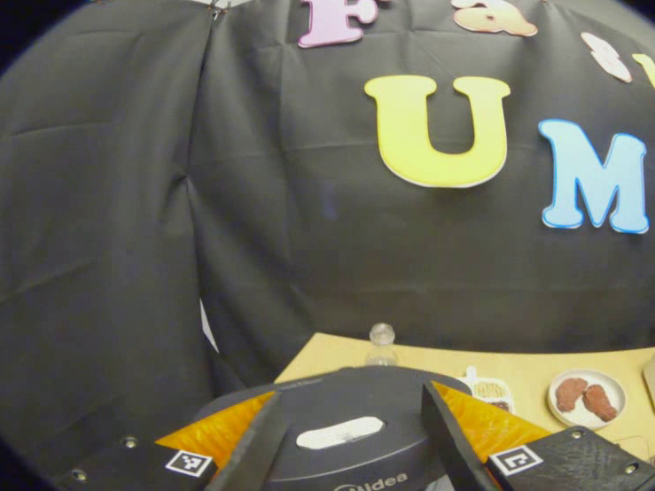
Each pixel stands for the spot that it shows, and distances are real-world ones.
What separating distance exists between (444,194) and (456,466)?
66.1cm

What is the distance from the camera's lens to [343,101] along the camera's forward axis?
657 mm

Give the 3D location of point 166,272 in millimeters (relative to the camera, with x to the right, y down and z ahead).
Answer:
(-443, 75, 682)

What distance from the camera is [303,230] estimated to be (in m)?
0.757

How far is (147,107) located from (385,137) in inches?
26.84

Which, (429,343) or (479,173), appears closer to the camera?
(479,173)

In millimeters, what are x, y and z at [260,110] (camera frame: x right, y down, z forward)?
(-200, -442, 716)

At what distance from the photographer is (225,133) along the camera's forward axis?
724 mm

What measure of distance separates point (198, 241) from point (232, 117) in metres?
0.424

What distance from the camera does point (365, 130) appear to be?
2.162ft

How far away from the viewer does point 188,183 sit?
76.5cm

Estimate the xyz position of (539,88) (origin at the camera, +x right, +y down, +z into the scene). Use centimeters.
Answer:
(53.1, -48.8, 46.9)

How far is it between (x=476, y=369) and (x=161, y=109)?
47.22 inches

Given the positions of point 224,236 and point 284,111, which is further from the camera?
point 224,236

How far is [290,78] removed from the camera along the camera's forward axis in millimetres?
677

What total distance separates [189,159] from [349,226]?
1.785 ft

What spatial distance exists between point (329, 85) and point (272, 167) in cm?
30.1

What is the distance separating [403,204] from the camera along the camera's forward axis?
671mm

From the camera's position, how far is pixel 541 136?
51.2 cm

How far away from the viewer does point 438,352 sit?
69.4cm

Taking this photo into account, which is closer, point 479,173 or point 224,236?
point 479,173
